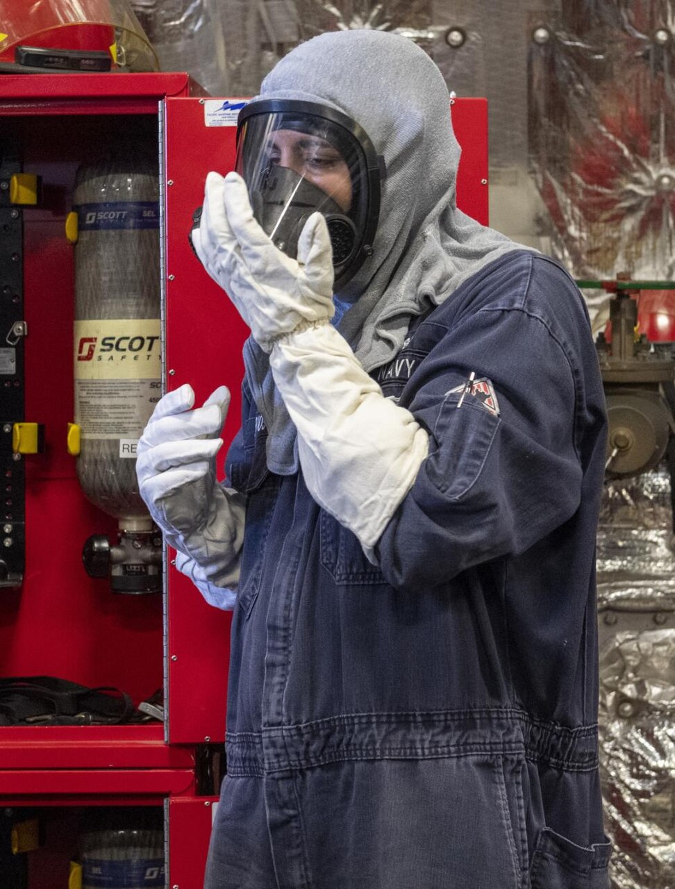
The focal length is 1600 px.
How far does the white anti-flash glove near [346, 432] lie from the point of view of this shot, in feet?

Approximately 5.1 feet.

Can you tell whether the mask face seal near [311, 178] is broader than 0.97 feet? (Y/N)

N

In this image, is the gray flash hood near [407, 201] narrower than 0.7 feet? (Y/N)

N

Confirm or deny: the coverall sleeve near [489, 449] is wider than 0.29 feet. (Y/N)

Y

